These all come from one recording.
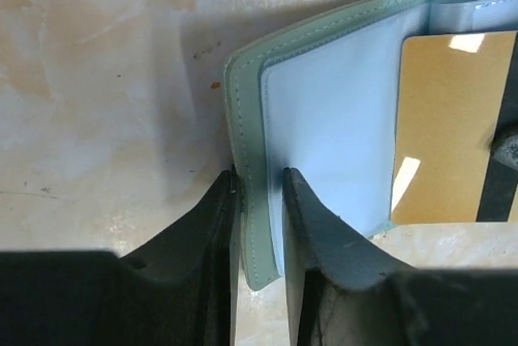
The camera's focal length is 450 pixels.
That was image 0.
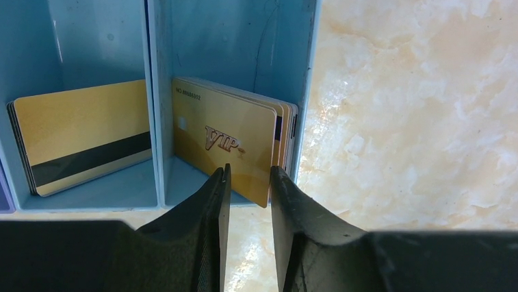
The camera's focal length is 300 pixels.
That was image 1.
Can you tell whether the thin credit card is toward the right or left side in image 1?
left
